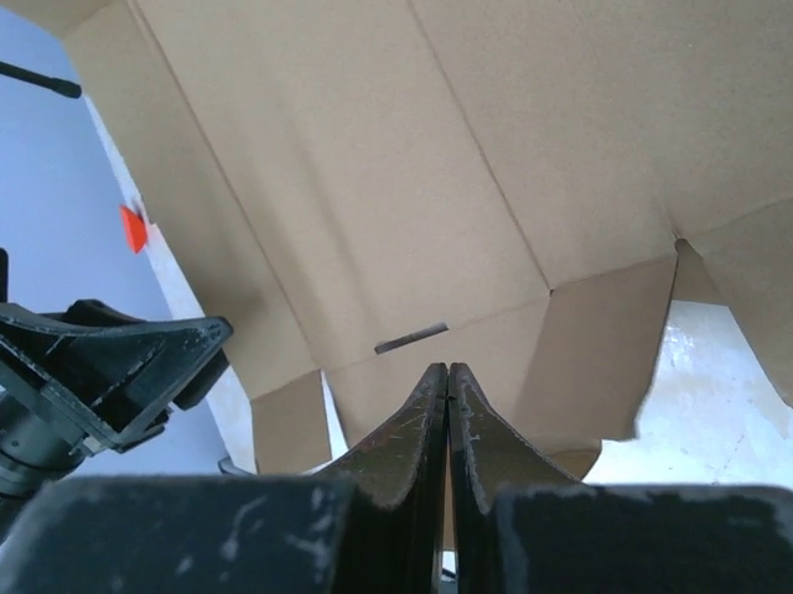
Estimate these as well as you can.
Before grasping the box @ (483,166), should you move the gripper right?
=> Yes.
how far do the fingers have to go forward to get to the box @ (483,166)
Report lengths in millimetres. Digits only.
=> 93
